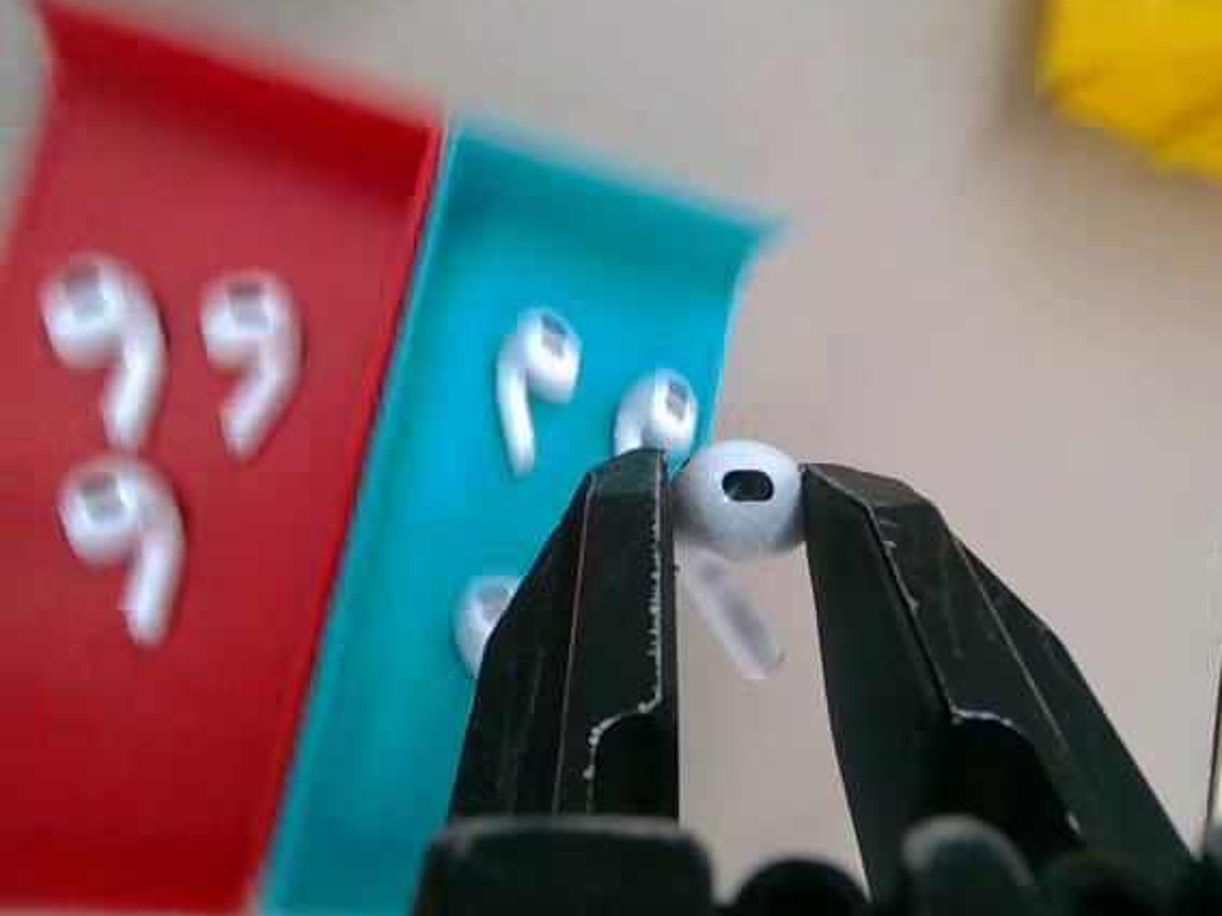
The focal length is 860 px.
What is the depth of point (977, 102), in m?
0.243
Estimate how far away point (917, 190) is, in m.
0.233
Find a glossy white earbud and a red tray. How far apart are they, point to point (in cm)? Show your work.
Glossy white earbud: at (98, 307), depth ≈ 15.7 cm
Red tray: at (195, 162), depth ≈ 17.3 cm
Gap across the image ≈ 3.3 cm
Depth gap = 17.3 - 15.7 = 1.6 cm
Distance = sqrt(gap across the image^2 + depth gap^2) = sqrt(3.3^2 + 1.6^2) = 3.7 cm
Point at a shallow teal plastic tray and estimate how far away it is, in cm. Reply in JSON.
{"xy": [533, 231], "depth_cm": 19.2}
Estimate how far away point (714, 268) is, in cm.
20.3
